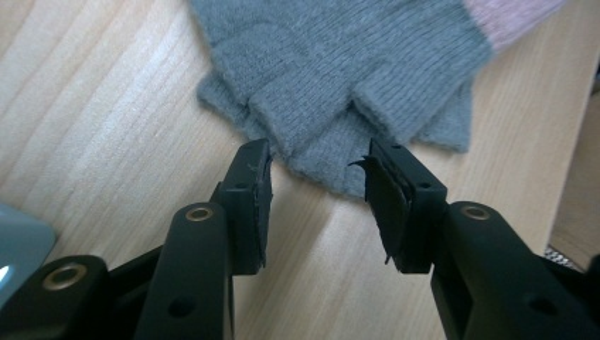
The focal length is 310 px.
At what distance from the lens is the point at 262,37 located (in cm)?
12.6

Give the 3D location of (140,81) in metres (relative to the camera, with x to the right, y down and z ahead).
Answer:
(-0.062, -0.035, 0.120)

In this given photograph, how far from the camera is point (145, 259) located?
0.070 m

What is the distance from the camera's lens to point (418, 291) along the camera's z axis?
0.417ft

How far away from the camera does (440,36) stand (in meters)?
0.126

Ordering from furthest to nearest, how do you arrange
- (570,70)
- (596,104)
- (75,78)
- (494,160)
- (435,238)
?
(596,104)
(570,70)
(494,160)
(75,78)
(435,238)

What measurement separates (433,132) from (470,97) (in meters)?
0.032

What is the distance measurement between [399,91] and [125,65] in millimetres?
109

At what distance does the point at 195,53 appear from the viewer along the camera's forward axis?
0.128 metres

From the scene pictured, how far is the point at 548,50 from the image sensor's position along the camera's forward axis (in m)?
0.174

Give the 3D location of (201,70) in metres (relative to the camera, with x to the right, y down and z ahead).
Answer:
(-0.040, -0.041, 0.127)

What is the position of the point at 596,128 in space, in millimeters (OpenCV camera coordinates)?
(185, -26, 189)

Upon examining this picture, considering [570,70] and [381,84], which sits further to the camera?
[570,70]

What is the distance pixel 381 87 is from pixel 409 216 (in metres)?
0.060

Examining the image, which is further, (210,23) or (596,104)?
(596,104)

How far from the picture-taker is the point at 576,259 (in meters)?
0.155

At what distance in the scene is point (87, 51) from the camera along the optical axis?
0.388 ft

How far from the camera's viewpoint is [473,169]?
0.476 feet

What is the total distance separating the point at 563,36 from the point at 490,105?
0.254 feet

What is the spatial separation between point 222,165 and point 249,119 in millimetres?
21

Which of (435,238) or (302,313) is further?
(302,313)

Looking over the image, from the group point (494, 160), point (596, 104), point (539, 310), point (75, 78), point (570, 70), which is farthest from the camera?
point (596, 104)

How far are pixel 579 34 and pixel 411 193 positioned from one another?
0.195 meters
